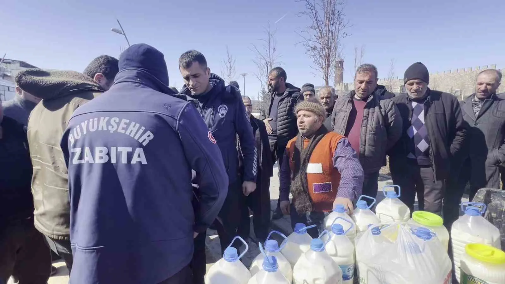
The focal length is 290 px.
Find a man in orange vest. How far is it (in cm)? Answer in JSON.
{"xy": [317, 170], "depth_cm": 173.5}
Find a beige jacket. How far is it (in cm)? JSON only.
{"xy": [48, 142], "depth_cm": 140.9}
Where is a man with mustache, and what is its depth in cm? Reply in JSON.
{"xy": [281, 116], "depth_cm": 298.7}
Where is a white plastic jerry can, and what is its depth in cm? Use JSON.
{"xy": [472, 231], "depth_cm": 118.7}
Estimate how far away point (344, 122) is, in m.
2.328
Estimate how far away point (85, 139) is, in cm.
110.3
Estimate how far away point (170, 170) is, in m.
1.143
